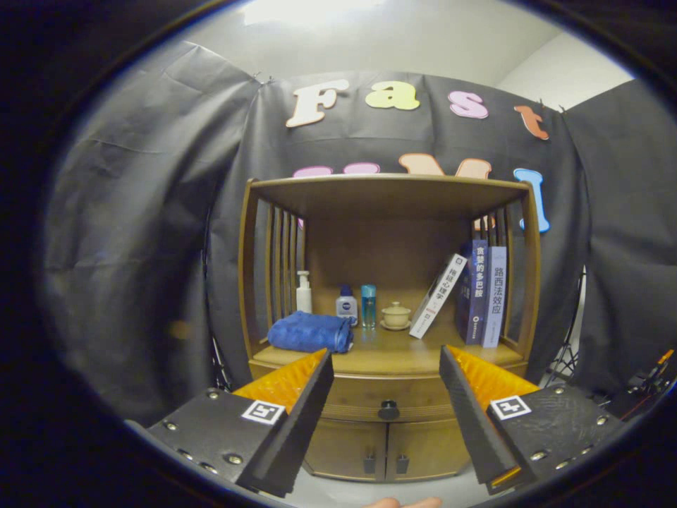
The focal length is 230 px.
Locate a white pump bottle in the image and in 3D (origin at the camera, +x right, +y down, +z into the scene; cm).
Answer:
(304,292), at (-9.8, 12.0, 63.1)

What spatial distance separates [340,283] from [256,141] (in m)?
0.722

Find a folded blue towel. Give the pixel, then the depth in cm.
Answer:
(309, 331), 44.2 cm

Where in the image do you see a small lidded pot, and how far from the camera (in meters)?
(395, 315), 0.570 meters

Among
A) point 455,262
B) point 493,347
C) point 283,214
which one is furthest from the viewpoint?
point 283,214

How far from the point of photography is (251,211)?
428 mm

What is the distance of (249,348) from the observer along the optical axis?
390 millimetres

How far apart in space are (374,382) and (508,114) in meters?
1.287

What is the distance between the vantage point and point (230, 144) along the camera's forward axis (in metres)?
0.764

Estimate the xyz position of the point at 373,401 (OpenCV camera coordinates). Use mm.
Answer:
(47, 305, 336)

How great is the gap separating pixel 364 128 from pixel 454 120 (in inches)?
14.55

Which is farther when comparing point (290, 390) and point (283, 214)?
point (283, 214)

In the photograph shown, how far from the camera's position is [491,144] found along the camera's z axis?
0.677 metres

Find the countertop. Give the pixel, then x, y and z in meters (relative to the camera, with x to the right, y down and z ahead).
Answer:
[395,353], at (0.111, 0.236, 0.427)

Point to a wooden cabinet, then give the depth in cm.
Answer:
[388,212], 60.2 cm

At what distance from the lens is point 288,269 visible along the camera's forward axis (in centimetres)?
61.4

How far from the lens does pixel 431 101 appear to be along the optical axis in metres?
0.718

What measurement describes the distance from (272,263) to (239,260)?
15.4 cm

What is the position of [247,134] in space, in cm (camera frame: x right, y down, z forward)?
(-41.3, -56.4, 79.0)

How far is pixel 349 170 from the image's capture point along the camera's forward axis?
29.82 inches

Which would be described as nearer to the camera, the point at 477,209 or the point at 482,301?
the point at 482,301

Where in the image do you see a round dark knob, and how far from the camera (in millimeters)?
(388, 409), 311 millimeters

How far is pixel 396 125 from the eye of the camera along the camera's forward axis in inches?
29.00
